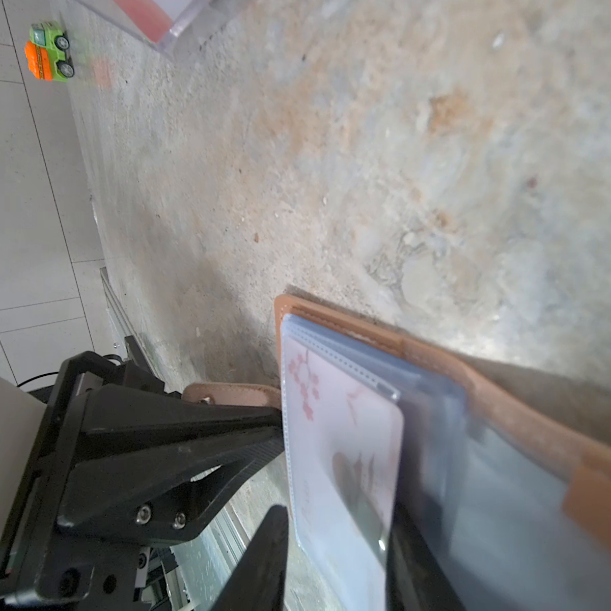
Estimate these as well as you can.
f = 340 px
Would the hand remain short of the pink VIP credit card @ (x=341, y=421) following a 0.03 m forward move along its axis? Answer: no
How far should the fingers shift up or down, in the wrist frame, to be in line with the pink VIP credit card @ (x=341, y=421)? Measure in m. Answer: up: 0.017
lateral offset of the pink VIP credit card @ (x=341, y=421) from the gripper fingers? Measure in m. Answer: right: 0.002
